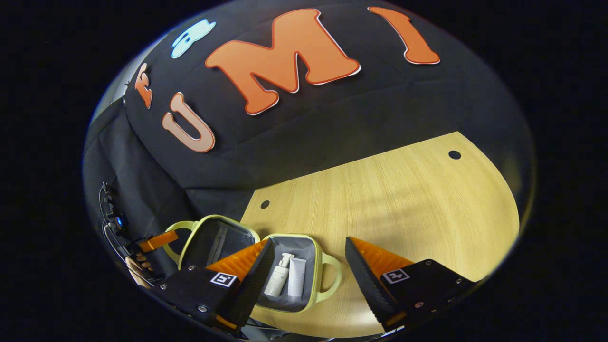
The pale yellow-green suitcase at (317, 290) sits 27.2 centimetres from the camera.
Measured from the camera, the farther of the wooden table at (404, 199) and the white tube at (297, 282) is the wooden table.
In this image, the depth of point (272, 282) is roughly 32.1 centimetres.
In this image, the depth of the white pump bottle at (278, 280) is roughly 32.8 centimetres.
